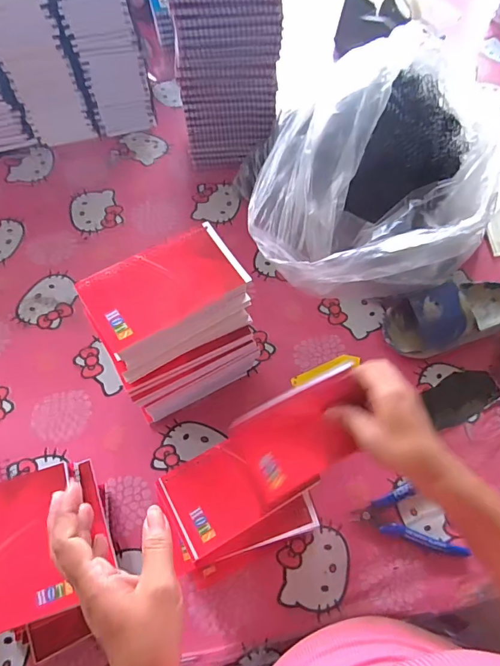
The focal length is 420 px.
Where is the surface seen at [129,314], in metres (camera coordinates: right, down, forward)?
(-0.103, -0.014, 0.377)

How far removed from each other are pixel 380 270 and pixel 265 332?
0.551ft

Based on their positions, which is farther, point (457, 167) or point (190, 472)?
point (457, 167)

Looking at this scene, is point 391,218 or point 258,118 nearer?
point 391,218

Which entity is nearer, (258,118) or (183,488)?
(183,488)

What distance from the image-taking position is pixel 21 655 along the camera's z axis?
39.6cm

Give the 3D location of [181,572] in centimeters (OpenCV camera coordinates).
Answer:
(-6.8, 24.5, 42.3)

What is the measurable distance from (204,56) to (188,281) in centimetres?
34.9

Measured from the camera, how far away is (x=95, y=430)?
1.647ft

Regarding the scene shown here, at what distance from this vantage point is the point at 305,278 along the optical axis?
1.565 feet

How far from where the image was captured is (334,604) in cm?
40.1

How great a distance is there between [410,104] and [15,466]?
63.6 cm

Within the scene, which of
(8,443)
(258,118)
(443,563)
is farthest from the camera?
(258,118)

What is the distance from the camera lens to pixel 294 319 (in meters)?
0.561

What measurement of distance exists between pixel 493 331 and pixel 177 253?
41.0 cm

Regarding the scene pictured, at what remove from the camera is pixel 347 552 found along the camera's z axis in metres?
0.425

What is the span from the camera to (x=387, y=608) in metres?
0.397

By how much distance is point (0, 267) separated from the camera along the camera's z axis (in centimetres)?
61.6

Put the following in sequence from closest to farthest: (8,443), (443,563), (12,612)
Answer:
1. (12,612)
2. (443,563)
3. (8,443)

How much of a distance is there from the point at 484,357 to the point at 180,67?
546 millimetres

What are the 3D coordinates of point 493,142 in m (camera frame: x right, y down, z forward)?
(0.296, -0.228, 0.507)

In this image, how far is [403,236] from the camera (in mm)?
474

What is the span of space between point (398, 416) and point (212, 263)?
0.220m
